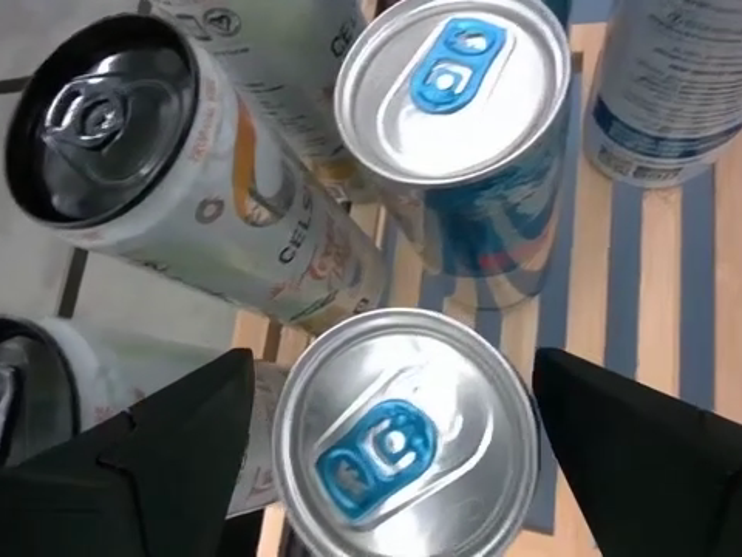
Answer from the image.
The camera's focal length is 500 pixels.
What do the fingertips have to move, sideways, up/down and forward/back, to reach the silver-and-blue can located at column 452, row 102? I need it in mm. Number only. Count right and down and forward as positive.
Answer: (+12, -55, +16)
How far in front of the end effector tip, along its axis, is the matching can located at column 702, row 56? I need it in mm. Number only.
Answer: 53
Compute the up-down displacement of the matching can located at column 702, row 56 from the gripper's pointing axis in the end effector's frame. I need it in mm. Number only. Use signs: + is down.
Answer: -68
In which direction and by how much should the end effector translate sideways to align with the matching can located at column 702, row 56? I need it in mm. Number only. Count right as positive.
Answer: +87
